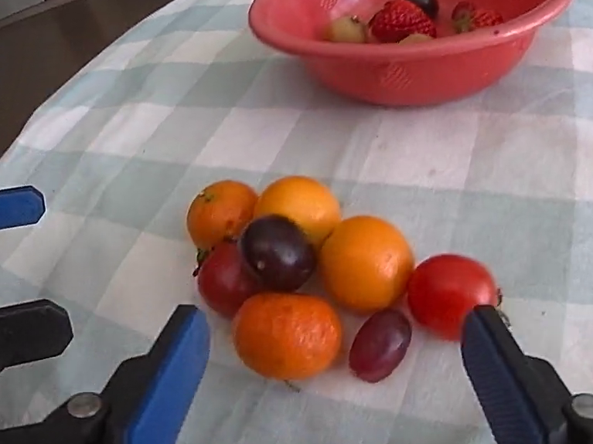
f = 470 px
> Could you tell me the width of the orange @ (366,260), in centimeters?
3.4 cm
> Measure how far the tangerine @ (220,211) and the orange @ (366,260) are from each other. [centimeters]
7.5 cm
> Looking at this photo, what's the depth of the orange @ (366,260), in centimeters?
16.8 cm
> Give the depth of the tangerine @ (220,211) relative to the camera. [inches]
8.1 in
